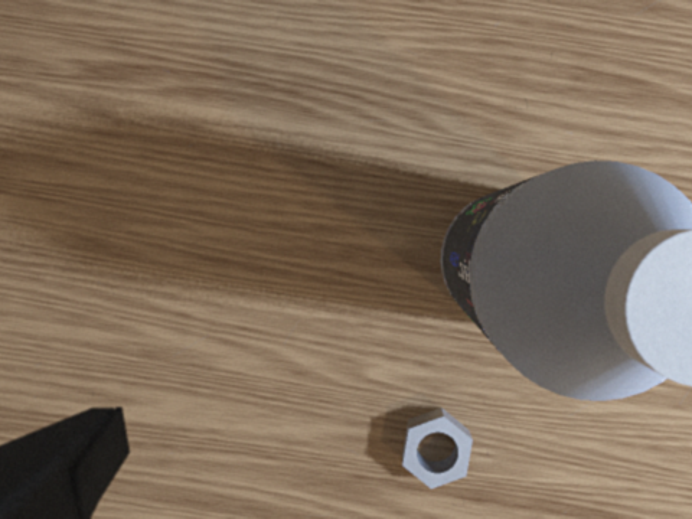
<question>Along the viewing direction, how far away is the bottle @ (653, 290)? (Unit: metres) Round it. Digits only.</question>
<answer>0.12</answer>
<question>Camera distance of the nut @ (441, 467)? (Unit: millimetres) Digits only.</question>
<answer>336</answer>
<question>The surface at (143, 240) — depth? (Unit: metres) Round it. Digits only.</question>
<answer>0.35</answer>
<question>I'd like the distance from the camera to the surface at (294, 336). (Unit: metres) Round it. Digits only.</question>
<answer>0.35</answer>
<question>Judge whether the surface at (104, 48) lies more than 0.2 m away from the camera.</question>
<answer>Yes</answer>
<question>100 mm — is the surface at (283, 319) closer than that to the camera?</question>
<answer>No</answer>
